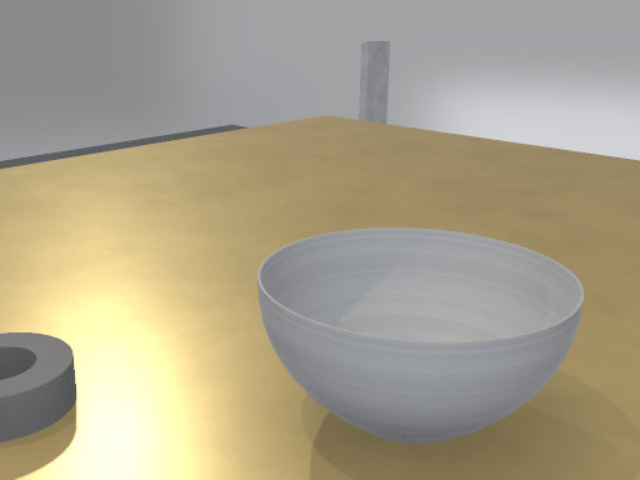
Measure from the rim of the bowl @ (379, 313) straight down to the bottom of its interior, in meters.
0.055 m.
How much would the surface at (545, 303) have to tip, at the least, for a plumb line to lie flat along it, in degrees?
17°.
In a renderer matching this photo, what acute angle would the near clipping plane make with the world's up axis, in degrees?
18°.
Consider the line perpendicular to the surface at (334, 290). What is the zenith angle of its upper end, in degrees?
64°.
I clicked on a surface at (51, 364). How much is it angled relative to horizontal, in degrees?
0°.
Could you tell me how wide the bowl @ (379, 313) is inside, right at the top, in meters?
0.125 m.
